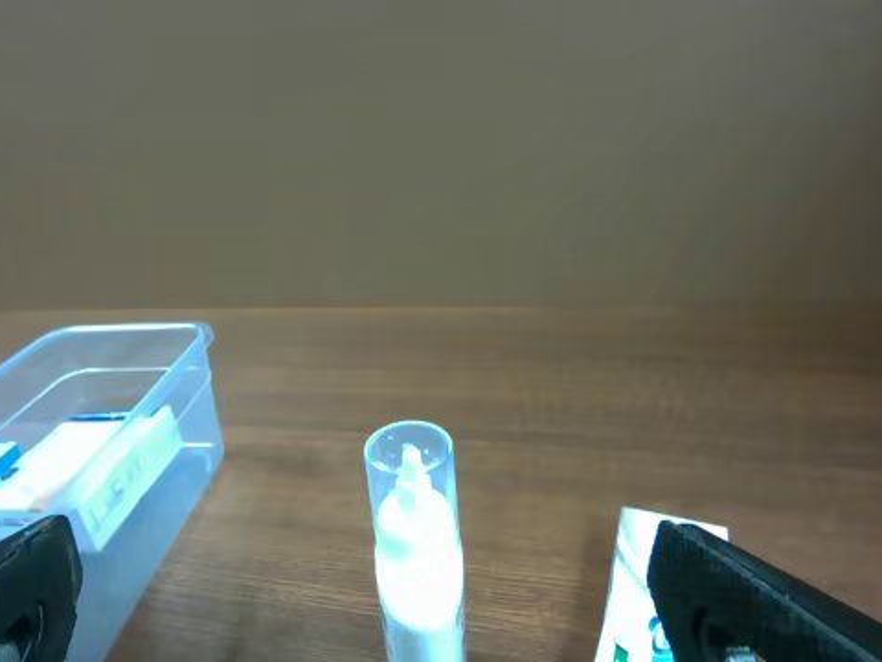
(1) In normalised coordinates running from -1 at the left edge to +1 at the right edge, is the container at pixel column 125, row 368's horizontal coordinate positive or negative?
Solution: Negative.
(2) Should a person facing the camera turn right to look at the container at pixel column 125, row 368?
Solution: Yes.
